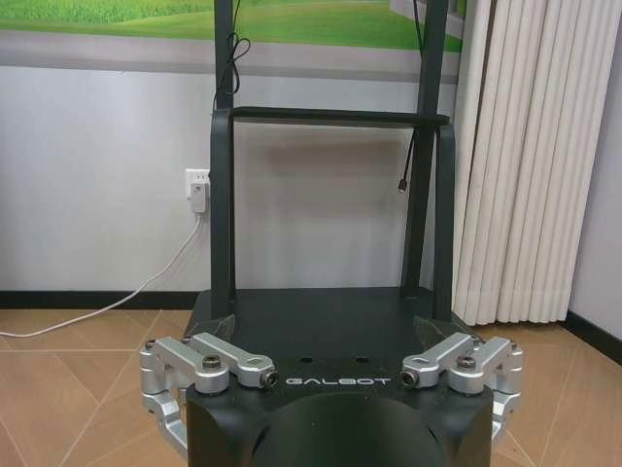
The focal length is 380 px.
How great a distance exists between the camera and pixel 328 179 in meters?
1.111

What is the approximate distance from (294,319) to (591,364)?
2.499 ft

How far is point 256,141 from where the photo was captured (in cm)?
106.9

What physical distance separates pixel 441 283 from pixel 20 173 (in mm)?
1155

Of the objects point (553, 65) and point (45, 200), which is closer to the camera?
point (553, 65)

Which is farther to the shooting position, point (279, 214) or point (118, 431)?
point (279, 214)

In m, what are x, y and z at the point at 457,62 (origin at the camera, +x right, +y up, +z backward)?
(0.420, 0.485, -1.050)

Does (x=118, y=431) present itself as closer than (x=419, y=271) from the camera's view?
Yes

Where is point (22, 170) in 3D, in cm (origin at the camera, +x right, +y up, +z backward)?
(-78.4, 18.3, -104.2)

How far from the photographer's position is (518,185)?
101.1 cm

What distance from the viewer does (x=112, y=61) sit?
0.988 m

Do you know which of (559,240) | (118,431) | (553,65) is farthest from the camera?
(559,240)

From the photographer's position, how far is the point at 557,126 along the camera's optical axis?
0.975 metres

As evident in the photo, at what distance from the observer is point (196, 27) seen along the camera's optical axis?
98.3 centimetres

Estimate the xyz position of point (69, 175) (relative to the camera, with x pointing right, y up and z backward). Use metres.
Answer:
(-0.662, 0.171, -1.055)

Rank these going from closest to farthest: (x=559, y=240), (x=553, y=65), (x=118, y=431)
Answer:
1. (x=118, y=431)
2. (x=553, y=65)
3. (x=559, y=240)

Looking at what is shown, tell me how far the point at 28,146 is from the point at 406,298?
113.2 centimetres

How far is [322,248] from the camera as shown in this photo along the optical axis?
3.819ft

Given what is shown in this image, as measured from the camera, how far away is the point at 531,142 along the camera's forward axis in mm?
981

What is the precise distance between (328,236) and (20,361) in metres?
0.839

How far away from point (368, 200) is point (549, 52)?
0.580m

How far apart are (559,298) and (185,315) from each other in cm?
109.8

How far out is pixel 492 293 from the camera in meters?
1.072
